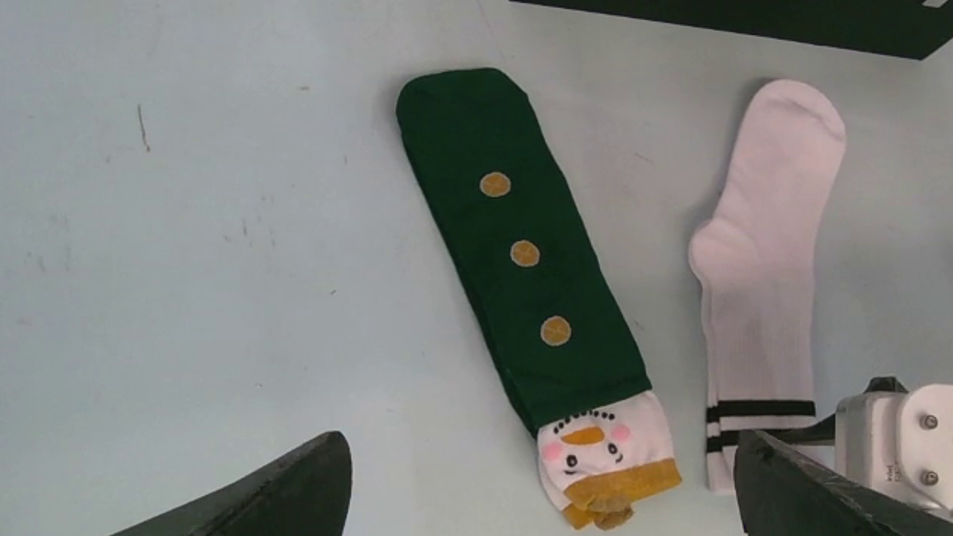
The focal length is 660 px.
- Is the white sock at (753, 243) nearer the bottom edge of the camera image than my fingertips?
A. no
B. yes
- A. no
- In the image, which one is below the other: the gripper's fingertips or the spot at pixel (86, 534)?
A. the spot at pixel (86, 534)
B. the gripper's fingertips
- A. the spot at pixel (86, 534)
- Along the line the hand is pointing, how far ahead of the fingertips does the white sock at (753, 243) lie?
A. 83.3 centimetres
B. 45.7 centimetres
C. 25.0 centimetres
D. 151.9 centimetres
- C. 25.0 centimetres
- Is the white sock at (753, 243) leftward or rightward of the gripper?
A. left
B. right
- B. right
